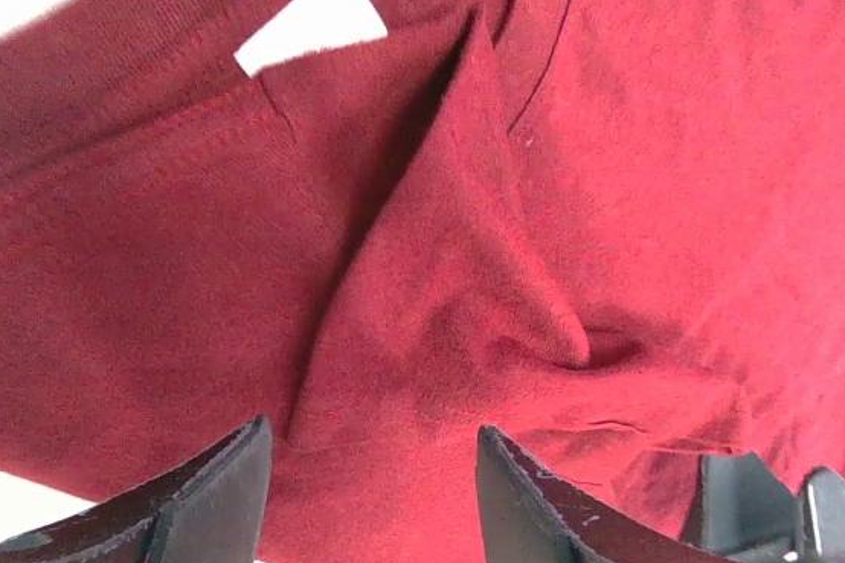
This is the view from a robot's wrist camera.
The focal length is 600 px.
gripper needs to line up with the maroon cloth seen at x=583, y=225. which way should it move sideways, left or right?
=> right
Seen from the wrist camera, is moving the maroon cloth seen at x=583, y=225 toward the white label seen at x=311, y=25 a move to the right or to the left?
=> left
In the displayed image, does the white label seen at x=311, y=25 lie down or up relative to the maroon cloth seen at x=583, y=225?
=> up
to bring the maroon cloth seen at x=583, y=225 to the white label seen at x=311, y=25, closer to camera or farther from camera?
=> closer
